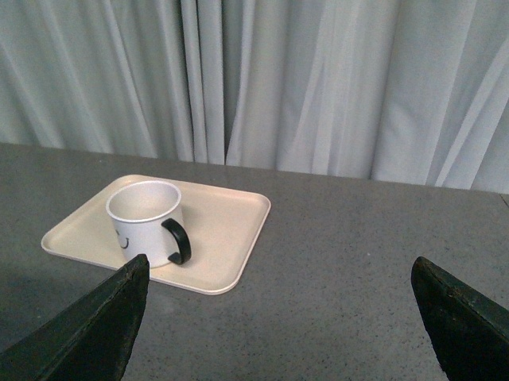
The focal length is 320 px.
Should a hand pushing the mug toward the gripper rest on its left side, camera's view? yes
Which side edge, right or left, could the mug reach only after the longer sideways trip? right
